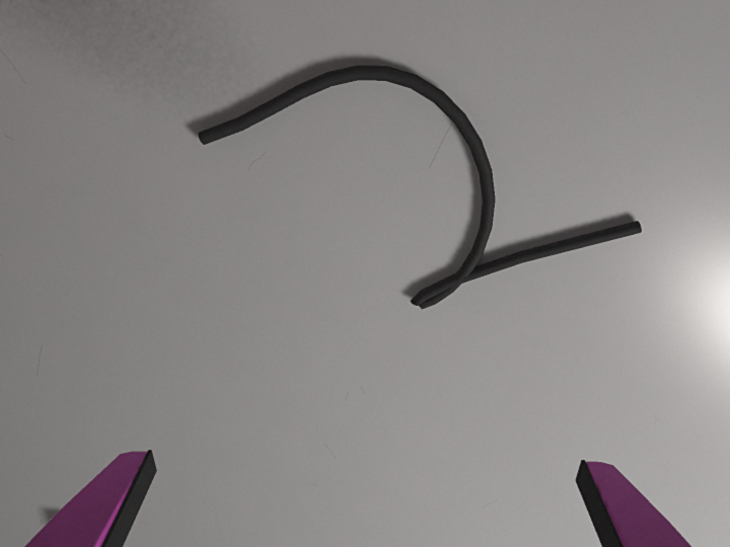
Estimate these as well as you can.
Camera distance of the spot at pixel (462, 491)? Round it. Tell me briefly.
About 29 centimeters from the camera.
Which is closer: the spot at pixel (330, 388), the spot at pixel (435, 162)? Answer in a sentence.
The spot at pixel (435, 162) is the nearer one.
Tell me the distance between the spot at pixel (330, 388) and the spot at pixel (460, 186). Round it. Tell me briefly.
Straight line: 12 centimeters.
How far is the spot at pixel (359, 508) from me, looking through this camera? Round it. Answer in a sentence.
I'd estimate 31 centimeters.
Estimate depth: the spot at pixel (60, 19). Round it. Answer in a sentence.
The spot at pixel (60, 19) sits about 19 centimeters away.
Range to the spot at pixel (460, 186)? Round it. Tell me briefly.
21 centimeters.
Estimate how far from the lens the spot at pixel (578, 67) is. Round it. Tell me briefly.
Roughly 19 centimeters.
